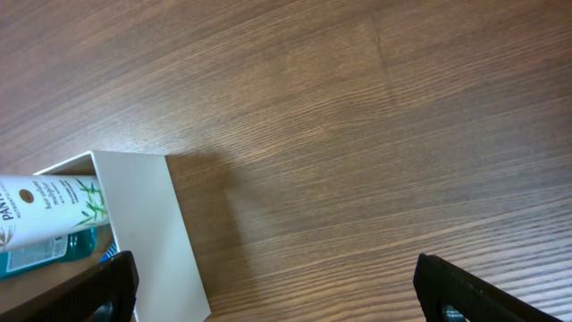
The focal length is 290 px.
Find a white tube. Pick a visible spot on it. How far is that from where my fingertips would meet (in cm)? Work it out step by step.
Where the fingertips would meet: pixel (282, 266), depth: about 9.5 cm
White tube: pixel (45, 201), depth: about 22.3 cm
Ahead = object depth - fingertip depth = 22.3 - 9.5 = 12.8 cm
Right of the fingertips: about -18.5 cm
Down from the fingertips: about -0.2 cm
Total distance = sqrt(ahead^2 + right^2 + down^2) = sqrt(12.8^2 + (-18.5)^2 + (-0.2)^2) = 22.5 cm
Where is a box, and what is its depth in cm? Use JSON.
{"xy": [147, 223], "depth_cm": 26.7}
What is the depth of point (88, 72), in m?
0.363
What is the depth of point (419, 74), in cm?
28.3
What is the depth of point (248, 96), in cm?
31.9
